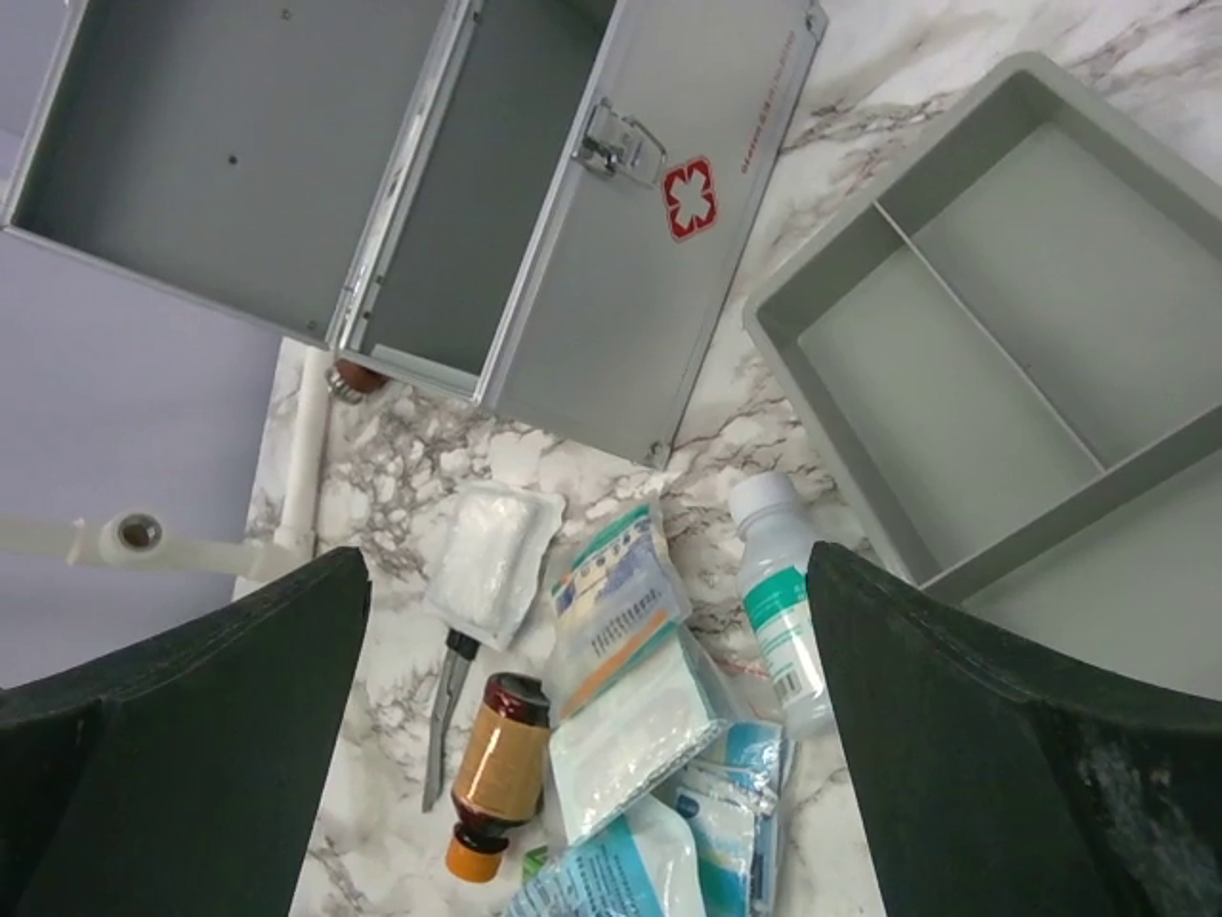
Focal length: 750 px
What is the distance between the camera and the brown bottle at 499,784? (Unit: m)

0.367m

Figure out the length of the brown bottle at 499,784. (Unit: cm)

10.3cm

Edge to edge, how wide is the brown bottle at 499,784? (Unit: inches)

1.7in

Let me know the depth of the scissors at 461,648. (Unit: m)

0.467m

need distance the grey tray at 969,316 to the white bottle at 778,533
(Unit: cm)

10.4cm

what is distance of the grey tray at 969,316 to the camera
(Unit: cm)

26.6cm

